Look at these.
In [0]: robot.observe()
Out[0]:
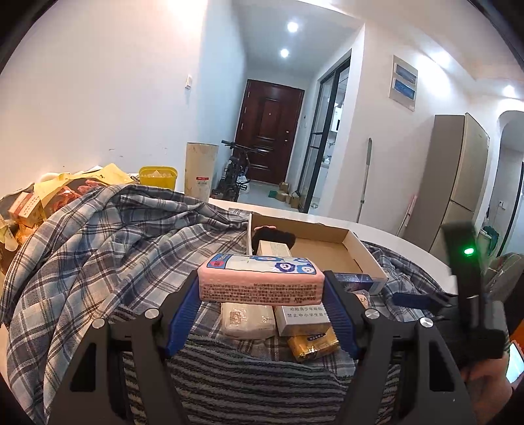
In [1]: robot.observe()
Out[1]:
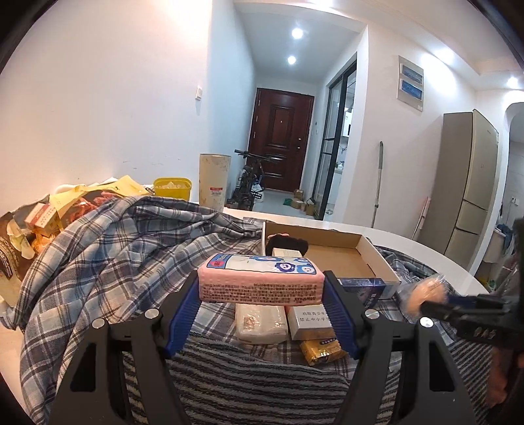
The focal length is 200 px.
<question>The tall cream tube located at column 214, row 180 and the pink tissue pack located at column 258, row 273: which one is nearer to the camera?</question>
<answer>pink tissue pack</answer>
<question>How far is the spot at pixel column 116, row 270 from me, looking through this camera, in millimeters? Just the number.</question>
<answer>221</answer>
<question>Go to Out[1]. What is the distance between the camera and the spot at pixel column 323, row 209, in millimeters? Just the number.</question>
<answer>2766</answer>
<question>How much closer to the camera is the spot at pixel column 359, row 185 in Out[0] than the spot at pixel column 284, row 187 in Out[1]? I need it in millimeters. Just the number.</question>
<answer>2727</answer>
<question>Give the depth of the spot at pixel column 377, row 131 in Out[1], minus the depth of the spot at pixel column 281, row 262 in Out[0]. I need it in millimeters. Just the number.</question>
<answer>1246</answer>
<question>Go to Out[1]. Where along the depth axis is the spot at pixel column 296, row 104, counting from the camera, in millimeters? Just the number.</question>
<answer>3685</answer>
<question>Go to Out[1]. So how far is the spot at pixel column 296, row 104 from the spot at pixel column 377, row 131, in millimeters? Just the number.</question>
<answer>2887</answer>
